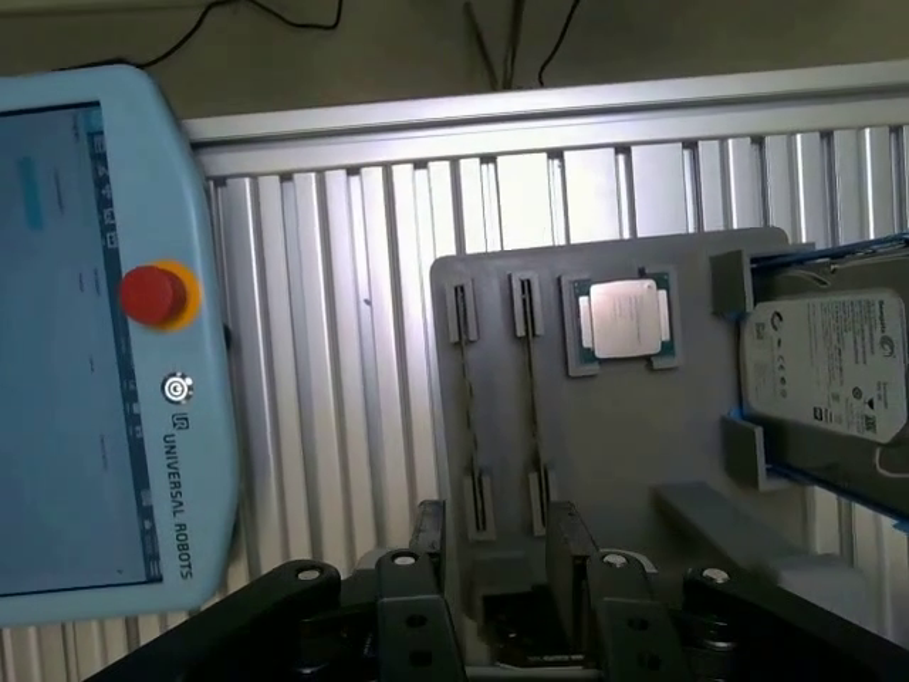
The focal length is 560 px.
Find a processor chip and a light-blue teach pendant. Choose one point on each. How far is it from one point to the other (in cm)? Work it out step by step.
Processor chip: at (622, 320), depth ≈ 31.0 cm
Light-blue teach pendant: at (100, 355), depth ≈ 30.1 cm
Gap across the image ≈ 28.6 cm
Depth gap = 31.0 - 30.1 = 0.9 cm
Straight-line distance = √(gap across the image² + depth gap²) = √(28.6² + 0.9²) = 28.6 cm
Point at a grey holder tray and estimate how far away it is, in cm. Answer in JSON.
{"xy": [610, 455], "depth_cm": 32.5}
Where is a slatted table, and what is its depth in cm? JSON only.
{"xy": [355, 283], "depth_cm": 33.6}
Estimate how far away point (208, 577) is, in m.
0.302
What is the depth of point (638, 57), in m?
1.127
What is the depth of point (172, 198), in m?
0.292
